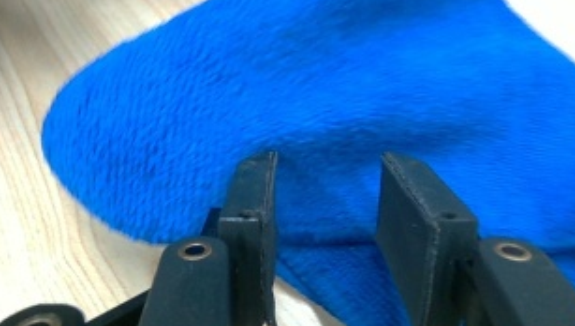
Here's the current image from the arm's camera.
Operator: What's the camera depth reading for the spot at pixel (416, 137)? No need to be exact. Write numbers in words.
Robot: One hundred thirty-one millimetres.
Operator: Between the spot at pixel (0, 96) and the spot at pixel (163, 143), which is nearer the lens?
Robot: The spot at pixel (163, 143).
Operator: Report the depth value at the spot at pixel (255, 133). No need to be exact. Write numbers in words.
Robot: One hundred twenty-seven millimetres.
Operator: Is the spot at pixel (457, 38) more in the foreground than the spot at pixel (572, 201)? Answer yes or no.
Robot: No.
